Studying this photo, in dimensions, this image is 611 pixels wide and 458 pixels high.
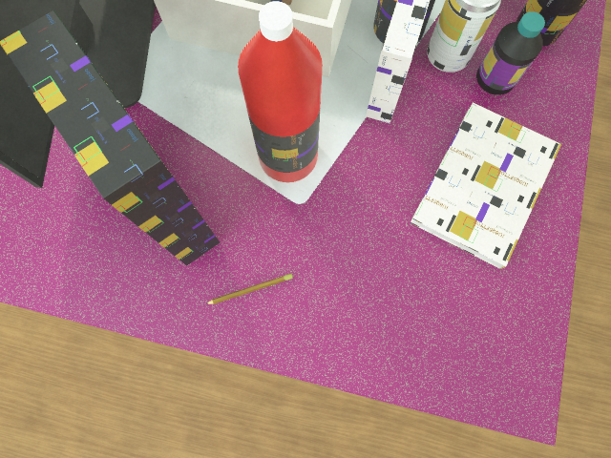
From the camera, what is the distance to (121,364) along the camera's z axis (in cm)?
134.3

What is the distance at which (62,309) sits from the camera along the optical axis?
2.282 ft

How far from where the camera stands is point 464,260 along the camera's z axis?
28.01 inches

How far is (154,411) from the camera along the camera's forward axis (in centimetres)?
131.2

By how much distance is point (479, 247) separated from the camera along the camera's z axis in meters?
0.70

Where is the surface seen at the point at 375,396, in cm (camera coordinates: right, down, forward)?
(9.2, 22.0, 66.6)

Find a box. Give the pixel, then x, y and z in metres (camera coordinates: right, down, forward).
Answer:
(106, 137), at (-0.170, -0.078, 0.432)

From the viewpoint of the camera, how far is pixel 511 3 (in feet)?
2.69

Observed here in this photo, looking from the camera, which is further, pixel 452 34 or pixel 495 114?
pixel 495 114

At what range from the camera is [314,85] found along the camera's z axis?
1.700ft

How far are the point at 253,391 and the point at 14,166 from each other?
0.91m

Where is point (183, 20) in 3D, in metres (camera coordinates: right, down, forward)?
(-0.179, -0.306, 0.744)

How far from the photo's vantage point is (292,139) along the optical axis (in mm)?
601

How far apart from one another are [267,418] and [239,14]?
995mm

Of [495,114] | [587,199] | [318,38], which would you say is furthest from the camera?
[587,199]

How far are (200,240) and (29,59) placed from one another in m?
0.29

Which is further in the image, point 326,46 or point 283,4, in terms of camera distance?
point 326,46

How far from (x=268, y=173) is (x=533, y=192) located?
37.6 cm
